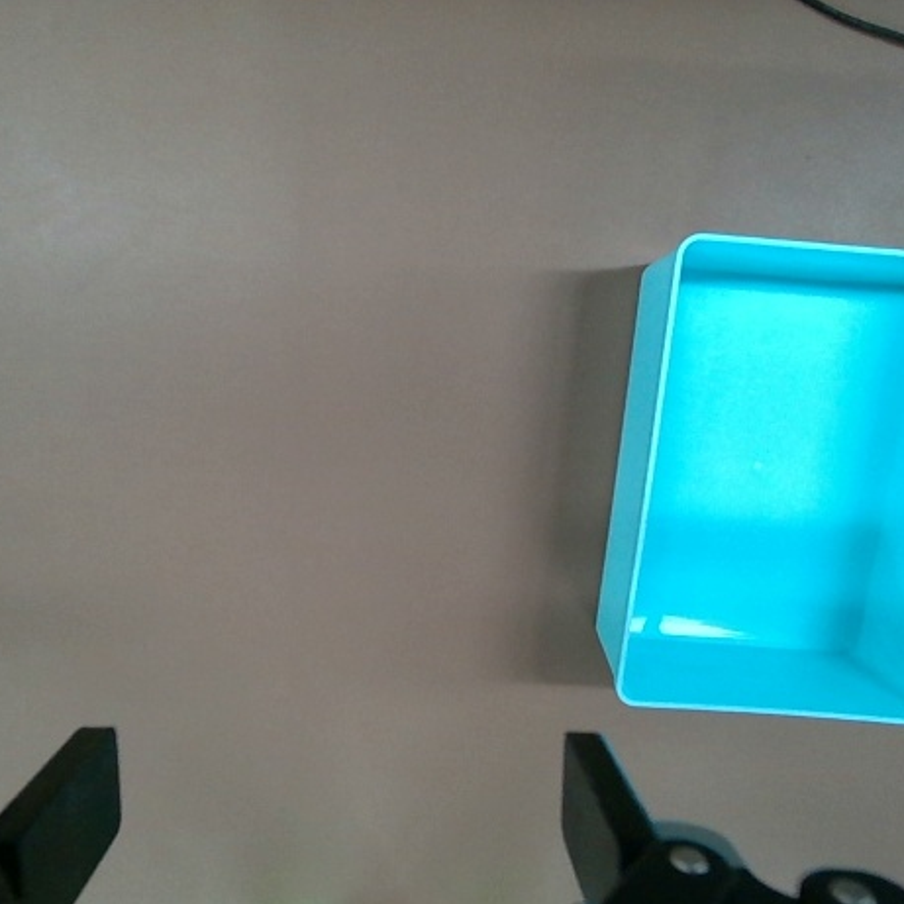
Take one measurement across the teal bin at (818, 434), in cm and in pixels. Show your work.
Actual size ≈ 32.4 cm
Edges: (792, 714), (831, 245)
Size in the image = √((831 − 792)² + (714 − 245)²) = 471 px
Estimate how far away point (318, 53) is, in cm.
54.7
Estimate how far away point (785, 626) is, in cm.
62.4
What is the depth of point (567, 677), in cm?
63.7
